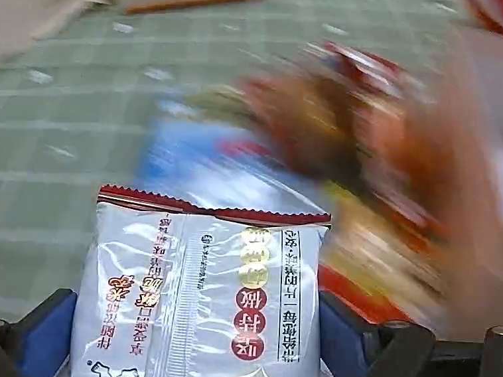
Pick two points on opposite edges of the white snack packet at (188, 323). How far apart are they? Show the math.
Actual size ≈ 5.9 cm
Edges: (78, 308), (320, 342)
Size in pixels = √((320 − 78)² + (342 − 308)²) = 244 px
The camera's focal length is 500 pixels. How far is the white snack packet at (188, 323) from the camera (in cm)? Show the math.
Distance from the camera = focal length × actual size / size in pixels = 500 × 5.9 / 244 = 12.1 cm
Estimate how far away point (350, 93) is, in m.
0.25
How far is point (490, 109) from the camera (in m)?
0.30
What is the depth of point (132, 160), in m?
0.29
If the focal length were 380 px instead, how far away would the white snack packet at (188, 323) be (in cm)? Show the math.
Distance from the camera = focal length × actual size / size in pixels = 380 × 5.9 / 244 = 9.2 cm
